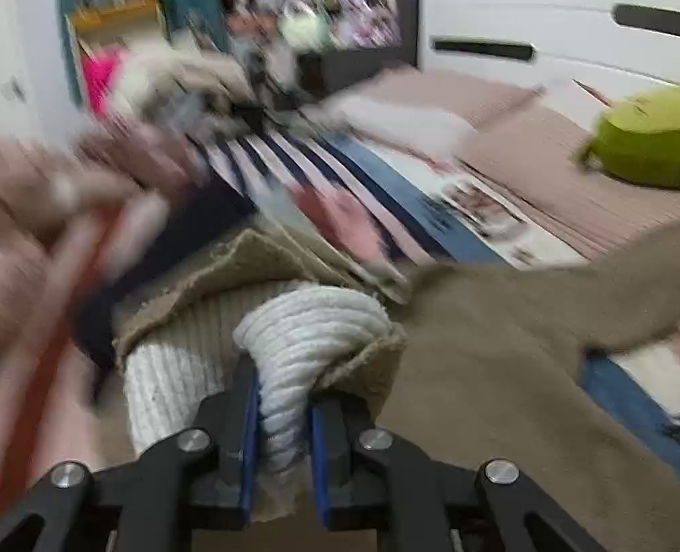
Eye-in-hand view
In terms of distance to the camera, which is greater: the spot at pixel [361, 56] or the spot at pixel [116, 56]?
I'd go with the spot at pixel [116, 56].

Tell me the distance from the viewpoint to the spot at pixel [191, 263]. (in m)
Looks like 0.44 metres.

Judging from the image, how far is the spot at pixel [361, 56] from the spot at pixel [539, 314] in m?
That's roughly 1.33 metres.

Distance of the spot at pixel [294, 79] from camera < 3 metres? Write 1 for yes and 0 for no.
1

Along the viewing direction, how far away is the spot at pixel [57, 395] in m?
0.40 metres.

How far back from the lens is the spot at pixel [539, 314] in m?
Around 0.46 metres.

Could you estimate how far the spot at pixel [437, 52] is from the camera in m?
Close to 1.39 metres.

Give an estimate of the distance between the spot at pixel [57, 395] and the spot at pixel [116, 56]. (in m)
The distance is about 2.54 metres.

